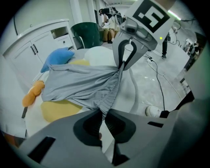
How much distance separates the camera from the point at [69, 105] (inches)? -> 5.7 in.
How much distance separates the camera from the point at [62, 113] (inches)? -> 5.0 in.
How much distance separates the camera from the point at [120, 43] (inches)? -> 4.3 in.
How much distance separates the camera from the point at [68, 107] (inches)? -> 5.5 in.
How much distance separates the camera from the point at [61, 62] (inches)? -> 12.4 in.
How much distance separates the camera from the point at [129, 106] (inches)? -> 5.5 in.
